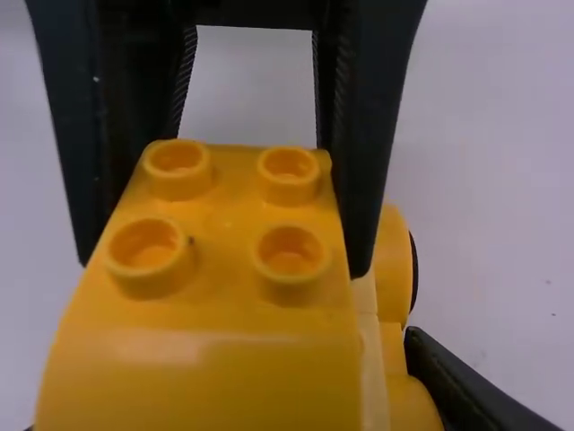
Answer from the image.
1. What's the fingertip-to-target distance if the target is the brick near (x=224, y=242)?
5.9 cm
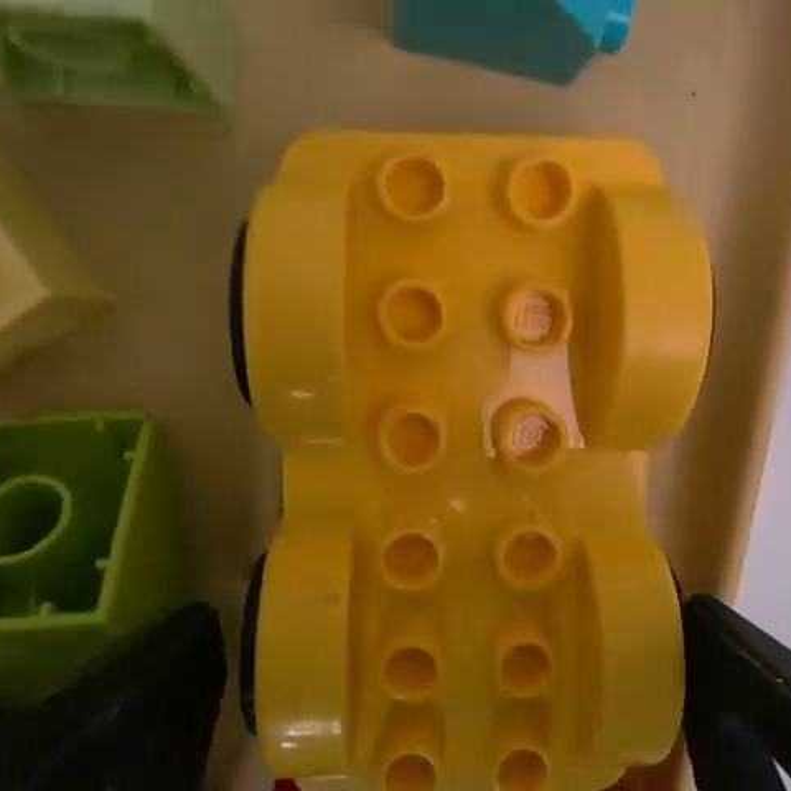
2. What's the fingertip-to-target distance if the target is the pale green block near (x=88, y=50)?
9.3 cm
